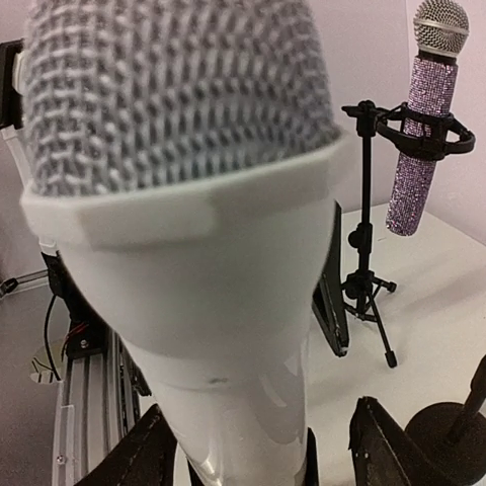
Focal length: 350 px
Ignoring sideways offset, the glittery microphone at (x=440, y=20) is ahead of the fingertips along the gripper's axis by 21.4 centimetres.
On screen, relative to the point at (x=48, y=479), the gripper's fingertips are higher.
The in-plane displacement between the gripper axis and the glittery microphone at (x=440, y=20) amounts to 14.7 centimetres right and 15.4 centimetres up.
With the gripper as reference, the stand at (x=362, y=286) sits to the right.
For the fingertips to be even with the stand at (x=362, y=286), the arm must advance 32.4 centimetres.
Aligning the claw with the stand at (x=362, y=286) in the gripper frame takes 13.9 centimetres right and 16.8 centimetres down.
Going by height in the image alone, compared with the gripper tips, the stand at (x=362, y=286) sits higher.
